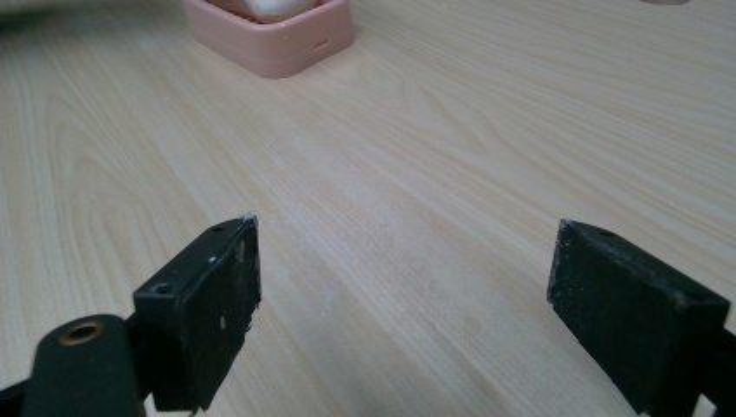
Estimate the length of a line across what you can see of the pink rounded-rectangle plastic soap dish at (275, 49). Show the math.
Real size ~ 12.1 cm
Edge pixels: (197, 39), (351, 39)
Apparent size = 351 - 197 = 154 px
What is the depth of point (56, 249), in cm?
16.9
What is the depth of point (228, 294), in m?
0.078
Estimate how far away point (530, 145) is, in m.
0.198
